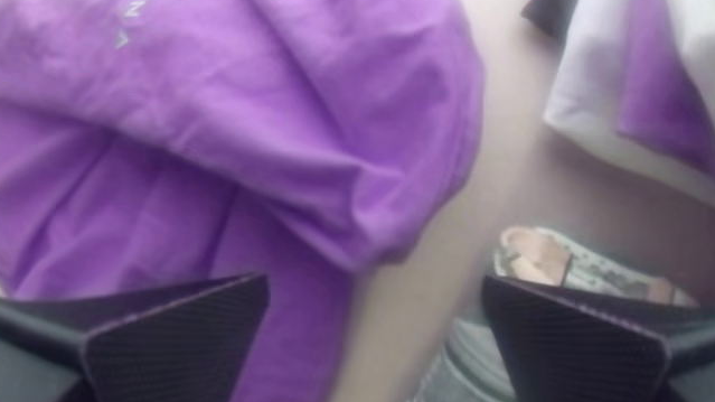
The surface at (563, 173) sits 15.5 cm from the camera.
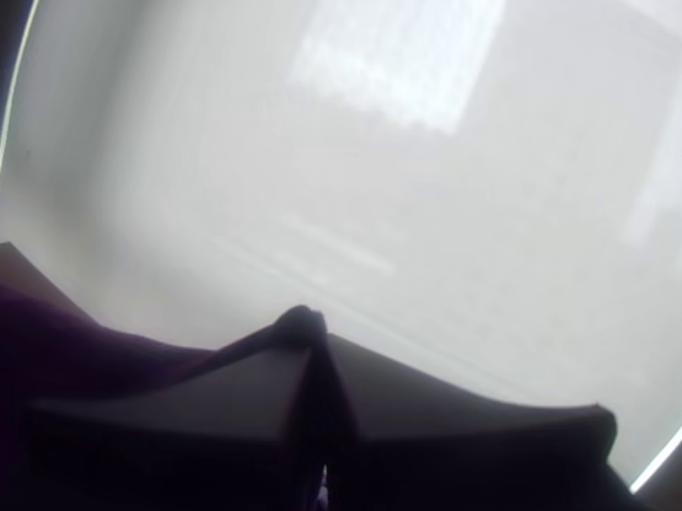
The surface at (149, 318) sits 86.4 cm from the camera.
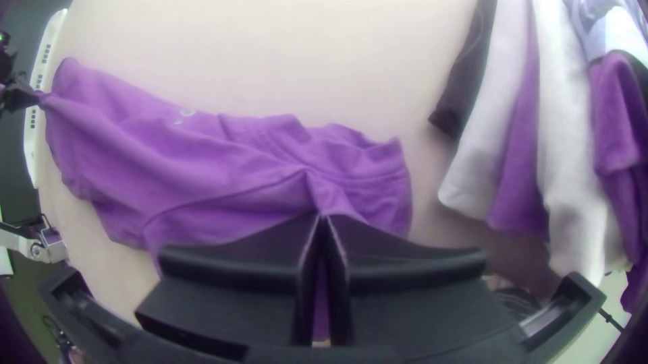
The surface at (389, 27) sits 14.2 cm from the camera.
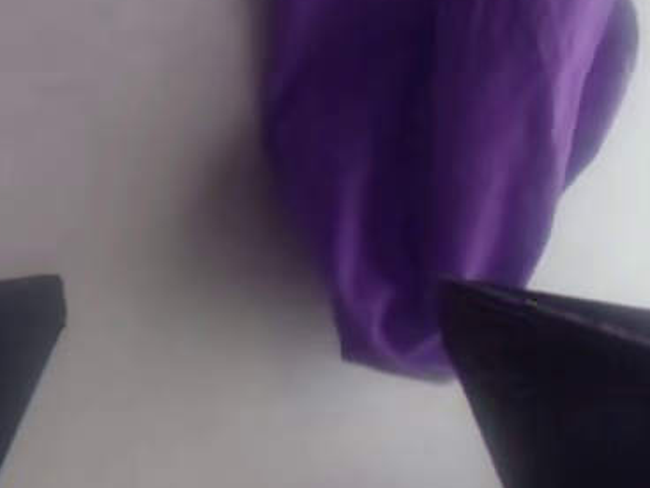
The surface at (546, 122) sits 20.5 cm from the camera.
